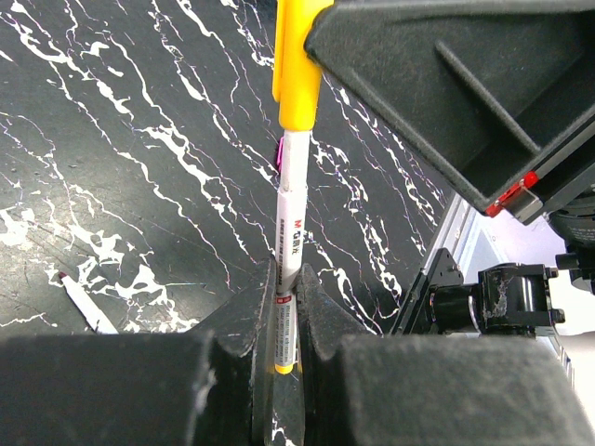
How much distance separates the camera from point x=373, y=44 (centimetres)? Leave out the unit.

9.2

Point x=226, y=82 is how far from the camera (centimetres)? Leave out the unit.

35.2

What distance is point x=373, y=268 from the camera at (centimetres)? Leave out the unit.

43.6

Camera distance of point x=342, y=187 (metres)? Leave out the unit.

0.432

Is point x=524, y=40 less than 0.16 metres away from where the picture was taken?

yes

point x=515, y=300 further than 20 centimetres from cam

yes

